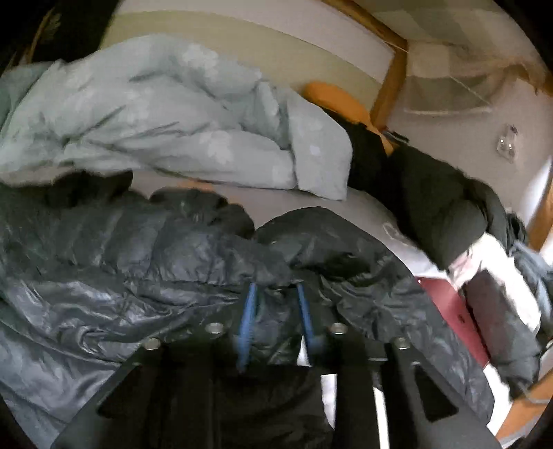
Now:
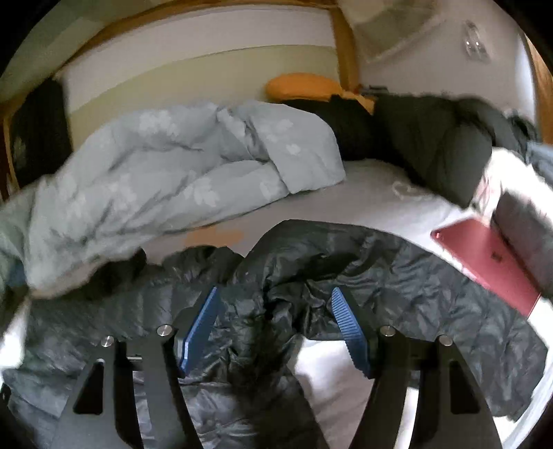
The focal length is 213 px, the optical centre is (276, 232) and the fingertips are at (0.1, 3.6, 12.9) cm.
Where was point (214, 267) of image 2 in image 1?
[226, 221]
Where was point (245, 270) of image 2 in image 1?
[270, 238]
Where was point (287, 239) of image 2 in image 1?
[323, 224]
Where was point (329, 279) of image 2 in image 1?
[335, 281]
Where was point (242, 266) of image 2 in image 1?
[261, 233]
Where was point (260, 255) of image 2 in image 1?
[292, 228]
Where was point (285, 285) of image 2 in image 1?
[305, 271]
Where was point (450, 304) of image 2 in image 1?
[430, 339]
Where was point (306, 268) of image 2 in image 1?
[329, 262]
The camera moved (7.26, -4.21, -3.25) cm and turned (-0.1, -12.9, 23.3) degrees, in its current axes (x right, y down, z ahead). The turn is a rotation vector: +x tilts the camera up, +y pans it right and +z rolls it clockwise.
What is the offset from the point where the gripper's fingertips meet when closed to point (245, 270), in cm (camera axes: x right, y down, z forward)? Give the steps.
Match in image 1: (270, 238)
Lens distortion: small
Corrected for the turn = (270, 238) rotated by (0.1, 12.9, -23.3) degrees = (320, 230)
Shift in x = 320 - 245 = 75 px
Pixels from centre = 320 - 276 = 44 px
Depth = (focal length × move right - pixels from centre × move ahead) / shift = (213 × 7.26 - 44 × (-3.25)) / 75 = (1546.38 - (-143)) / 75 = 1689.38 / 75 = 22.5 cm
Right of the camera = (x - centre x) × depth / focal length = (245 - 276) × 22.5 / 213 = -3.3 cm
Down from the camera = (y - centre y) × depth / focal length = (270 - 232) × 22.5 / 213 = 4.0 cm
Offset = (right, down, depth) - fingertips = (-3.3, 4.0, 22.5) - (0.1, 3.6, 12.9) = (-3.4, 0.4, 9.6) cm
Would the fingertips close on that exact spot? no
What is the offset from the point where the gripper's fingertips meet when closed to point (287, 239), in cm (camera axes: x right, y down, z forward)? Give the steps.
Match in image 1: (323, 224)
Lens distortion: small
Corrected for the turn = (323, 224) rotated by (0.1, 12.9, -23.3) degrees = (368, 194)
Shift in x = 368 - 287 = 81 px
Pixels from centre = 368 - 276 = 92 px
Depth = (focal length × move right - pixels from centre × move ahead) / shift = (213 × 7.26 - 92 × (-3.25)) / 81 = (1546.38 - (-299)) / 81 = 1845.38 / 81 = 22.8 cm
Right of the camera = (x - centre x) × depth / focal length = (287 - 276) × 22.8 / 213 = 1.2 cm
Down from the camera = (y - centre y) × depth / focal length = (239 - 232) × 22.8 / 213 = 0.7 cm
Offset = (right, down, depth) - fingertips = (1.2, 0.7, 22.8) - (0.1, 3.6, 12.9) = (1.1, -2.9, 9.9) cm
Would the fingertips close on that exact spot? no
